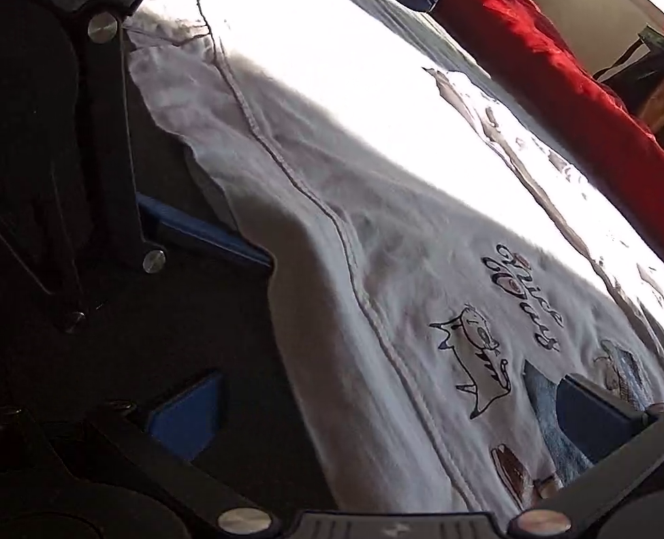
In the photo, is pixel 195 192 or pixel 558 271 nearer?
pixel 195 192

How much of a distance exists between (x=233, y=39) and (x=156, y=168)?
13.7 centimetres

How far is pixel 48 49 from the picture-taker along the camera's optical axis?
88 mm

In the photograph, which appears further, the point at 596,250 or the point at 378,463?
the point at 596,250

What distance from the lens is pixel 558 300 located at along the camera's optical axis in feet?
0.979

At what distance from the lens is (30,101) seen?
90 mm

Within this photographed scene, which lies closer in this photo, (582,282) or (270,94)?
(270,94)

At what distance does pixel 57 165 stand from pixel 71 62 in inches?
0.93

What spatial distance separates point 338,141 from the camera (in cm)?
26.8

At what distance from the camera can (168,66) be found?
0.229 metres

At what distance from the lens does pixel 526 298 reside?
275mm

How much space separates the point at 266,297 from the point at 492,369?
0.106 m

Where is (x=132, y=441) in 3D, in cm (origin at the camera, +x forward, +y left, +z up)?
(8.0, 3.5, -3.0)

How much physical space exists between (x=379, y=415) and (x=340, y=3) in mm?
476

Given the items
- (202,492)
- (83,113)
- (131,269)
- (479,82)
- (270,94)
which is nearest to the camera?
(202,492)

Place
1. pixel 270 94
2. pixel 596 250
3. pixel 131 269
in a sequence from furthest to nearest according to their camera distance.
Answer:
pixel 596 250, pixel 270 94, pixel 131 269

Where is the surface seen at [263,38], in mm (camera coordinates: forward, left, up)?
(308, 49, 151)

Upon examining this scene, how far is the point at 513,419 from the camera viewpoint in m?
0.202

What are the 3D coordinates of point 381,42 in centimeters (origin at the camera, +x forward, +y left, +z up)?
(47.6, -4.5, 22.9)

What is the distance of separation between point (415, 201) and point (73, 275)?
0.193 metres

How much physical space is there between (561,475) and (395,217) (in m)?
0.144

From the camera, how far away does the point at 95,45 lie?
0.095 meters

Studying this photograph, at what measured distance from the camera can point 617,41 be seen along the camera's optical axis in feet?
6.891
